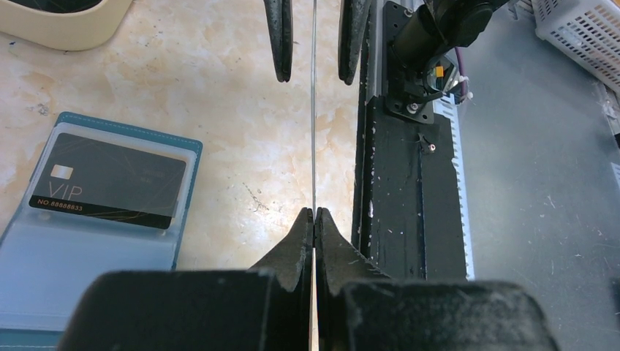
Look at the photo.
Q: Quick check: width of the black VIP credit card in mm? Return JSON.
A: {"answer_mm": 53}
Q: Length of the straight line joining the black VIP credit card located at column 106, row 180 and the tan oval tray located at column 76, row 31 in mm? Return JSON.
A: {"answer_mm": 121}
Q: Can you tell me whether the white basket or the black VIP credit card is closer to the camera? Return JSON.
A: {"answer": "black VIP credit card"}
